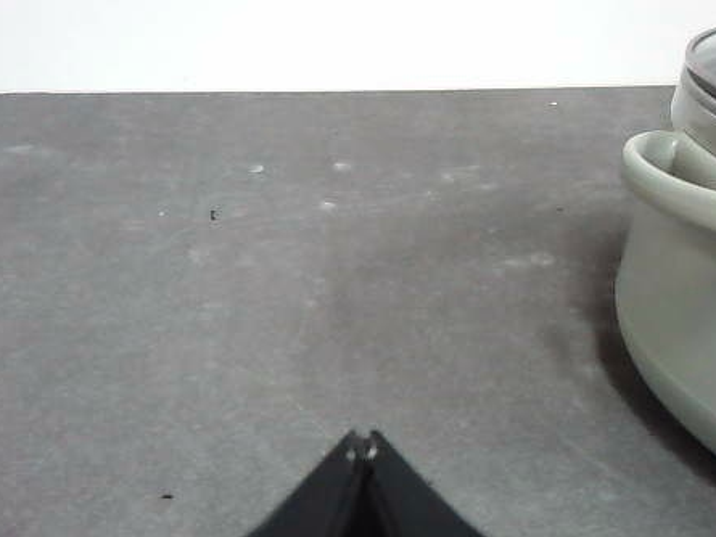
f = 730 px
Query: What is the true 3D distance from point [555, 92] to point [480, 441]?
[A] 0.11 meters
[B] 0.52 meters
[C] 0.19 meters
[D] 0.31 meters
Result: B
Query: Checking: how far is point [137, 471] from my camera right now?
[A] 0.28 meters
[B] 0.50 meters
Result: A
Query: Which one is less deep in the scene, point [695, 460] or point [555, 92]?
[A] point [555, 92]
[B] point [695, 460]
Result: B
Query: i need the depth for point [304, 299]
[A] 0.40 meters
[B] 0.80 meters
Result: A
